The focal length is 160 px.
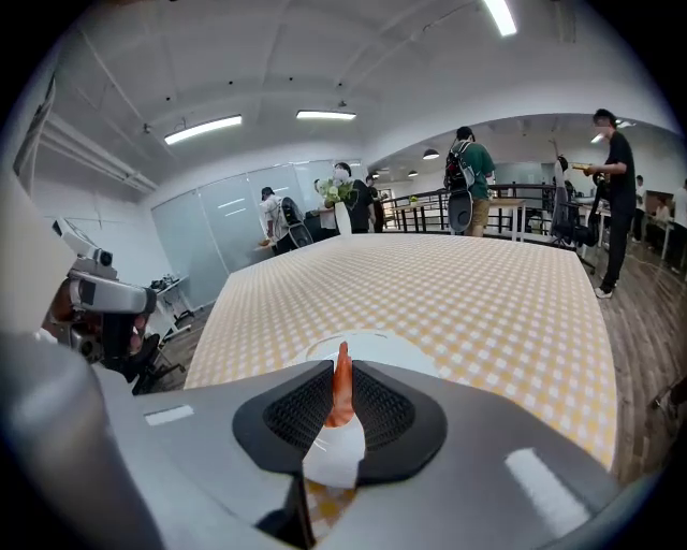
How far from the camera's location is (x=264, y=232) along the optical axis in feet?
10.59

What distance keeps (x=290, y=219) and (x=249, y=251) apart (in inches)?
55.62

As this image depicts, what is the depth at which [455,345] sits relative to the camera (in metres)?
0.15

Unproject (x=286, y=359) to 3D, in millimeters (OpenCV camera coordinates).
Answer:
(-74, 105, 189)

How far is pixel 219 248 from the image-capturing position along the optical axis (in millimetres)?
2815

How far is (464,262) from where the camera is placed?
1.039ft

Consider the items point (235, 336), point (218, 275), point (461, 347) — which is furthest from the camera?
point (218, 275)

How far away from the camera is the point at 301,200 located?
3.47 m

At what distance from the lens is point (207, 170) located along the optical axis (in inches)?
91.56

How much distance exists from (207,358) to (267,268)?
0.55 meters

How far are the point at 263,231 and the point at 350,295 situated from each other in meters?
3.53

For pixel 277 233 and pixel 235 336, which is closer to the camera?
pixel 235 336

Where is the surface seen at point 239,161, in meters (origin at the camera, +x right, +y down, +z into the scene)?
(-2.150, -2.408, 2.607)

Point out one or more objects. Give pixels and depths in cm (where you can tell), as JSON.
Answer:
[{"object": "shrimp", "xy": [341, 392]}, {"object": "plate", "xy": [370, 347], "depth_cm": 17.3}]

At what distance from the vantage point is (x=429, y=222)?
4.02 meters

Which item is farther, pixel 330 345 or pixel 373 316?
pixel 373 316

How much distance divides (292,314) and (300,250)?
0.71 metres

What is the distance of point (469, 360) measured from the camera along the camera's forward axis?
125 millimetres
